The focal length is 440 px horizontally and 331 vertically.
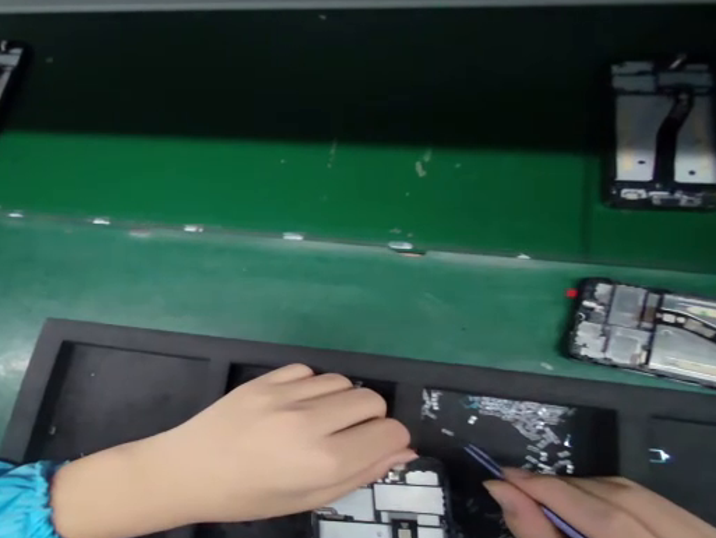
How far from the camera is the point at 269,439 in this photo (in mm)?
195

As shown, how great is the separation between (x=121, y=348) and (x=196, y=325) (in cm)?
5.8

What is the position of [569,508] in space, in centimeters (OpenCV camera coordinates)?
(8.5, 13.4, 21.3)

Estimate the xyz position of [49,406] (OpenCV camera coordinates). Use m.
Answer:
(-0.208, 0.125, 0.249)

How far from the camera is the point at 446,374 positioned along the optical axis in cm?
29.2

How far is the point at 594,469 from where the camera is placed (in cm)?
30.9

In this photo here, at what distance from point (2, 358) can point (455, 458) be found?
0.325 meters

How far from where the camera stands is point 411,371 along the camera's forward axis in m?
0.288

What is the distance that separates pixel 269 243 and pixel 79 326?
16.3 centimetres

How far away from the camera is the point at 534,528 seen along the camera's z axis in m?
0.224

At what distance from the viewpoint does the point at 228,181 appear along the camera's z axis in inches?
14.44

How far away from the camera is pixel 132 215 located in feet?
1.116

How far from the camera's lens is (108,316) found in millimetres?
291

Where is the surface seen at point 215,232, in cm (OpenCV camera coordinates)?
(-11.1, -4.0, 34.4)

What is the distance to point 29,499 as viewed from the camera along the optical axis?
0.170 metres
